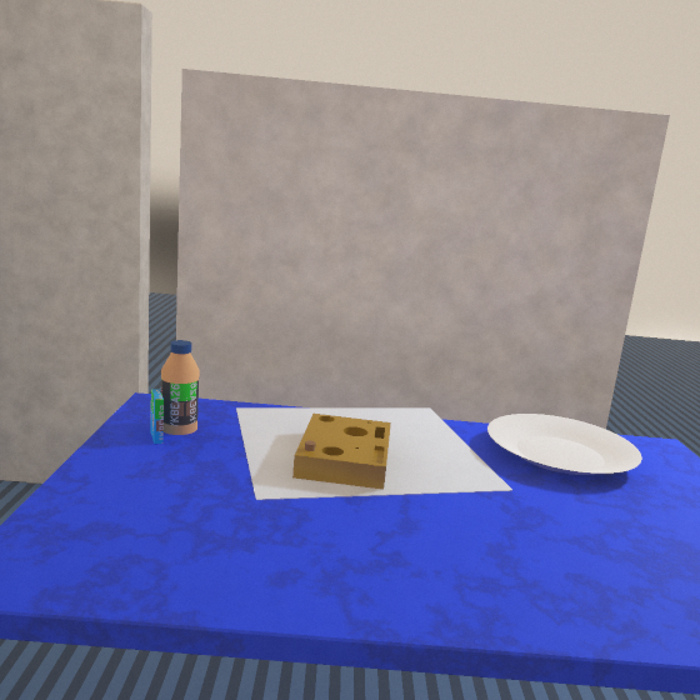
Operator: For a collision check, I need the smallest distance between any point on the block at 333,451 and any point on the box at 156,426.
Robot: 197 millimeters
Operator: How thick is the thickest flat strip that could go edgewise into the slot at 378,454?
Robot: 13 millimeters
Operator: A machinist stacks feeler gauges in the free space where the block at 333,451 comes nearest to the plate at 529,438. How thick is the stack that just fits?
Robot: 154 millimeters
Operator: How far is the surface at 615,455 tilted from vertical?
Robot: 66 deg
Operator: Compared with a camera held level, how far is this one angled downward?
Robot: 15 deg
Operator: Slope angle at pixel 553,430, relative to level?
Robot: 22 deg
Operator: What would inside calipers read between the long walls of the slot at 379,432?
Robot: 14 millimeters
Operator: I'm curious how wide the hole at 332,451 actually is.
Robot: 30 millimeters
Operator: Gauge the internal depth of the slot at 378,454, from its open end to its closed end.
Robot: 6 millimeters
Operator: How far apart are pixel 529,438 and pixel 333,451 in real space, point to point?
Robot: 363 millimeters
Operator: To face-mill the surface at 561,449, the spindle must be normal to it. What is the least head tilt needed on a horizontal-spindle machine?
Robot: 90 deg
